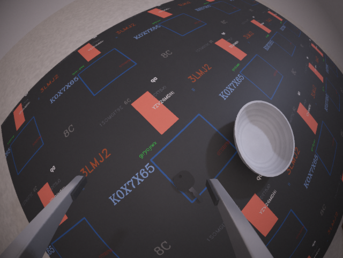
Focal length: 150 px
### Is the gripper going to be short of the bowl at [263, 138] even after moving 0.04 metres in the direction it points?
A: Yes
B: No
A: Yes

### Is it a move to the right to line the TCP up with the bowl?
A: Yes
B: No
A: Yes

